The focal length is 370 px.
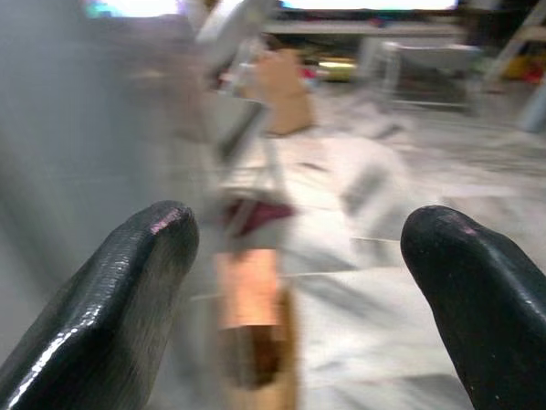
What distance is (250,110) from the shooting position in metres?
0.978

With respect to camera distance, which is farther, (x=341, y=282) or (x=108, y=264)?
(x=341, y=282)

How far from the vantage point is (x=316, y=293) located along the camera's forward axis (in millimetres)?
980

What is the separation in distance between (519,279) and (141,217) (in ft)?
0.251

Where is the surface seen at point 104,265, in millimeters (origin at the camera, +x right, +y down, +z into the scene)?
(-30, 11, 66)

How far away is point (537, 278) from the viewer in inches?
2.53

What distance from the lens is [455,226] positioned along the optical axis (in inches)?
3.19

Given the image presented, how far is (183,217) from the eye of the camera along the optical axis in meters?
0.092

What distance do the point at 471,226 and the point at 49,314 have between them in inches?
3.23

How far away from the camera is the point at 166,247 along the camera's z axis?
0.256 feet

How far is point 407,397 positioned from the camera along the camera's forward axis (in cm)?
79.9

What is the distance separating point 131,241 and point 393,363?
90.4 centimetres

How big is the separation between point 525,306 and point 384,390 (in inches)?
34.12

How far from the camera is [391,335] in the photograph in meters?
0.890

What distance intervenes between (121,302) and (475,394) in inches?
2.70

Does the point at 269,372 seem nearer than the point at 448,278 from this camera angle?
No

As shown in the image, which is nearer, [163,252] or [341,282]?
[163,252]

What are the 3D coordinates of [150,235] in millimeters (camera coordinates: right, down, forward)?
(-24, 6, 74)

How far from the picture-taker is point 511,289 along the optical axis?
6.4 cm

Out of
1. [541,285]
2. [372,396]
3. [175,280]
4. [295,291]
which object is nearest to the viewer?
[541,285]

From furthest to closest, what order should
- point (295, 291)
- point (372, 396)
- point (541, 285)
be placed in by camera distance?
point (295, 291)
point (372, 396)
point (541, 285)

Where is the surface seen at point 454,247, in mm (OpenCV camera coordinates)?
(39, 9, 79)

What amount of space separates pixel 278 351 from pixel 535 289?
80.7 centimetres
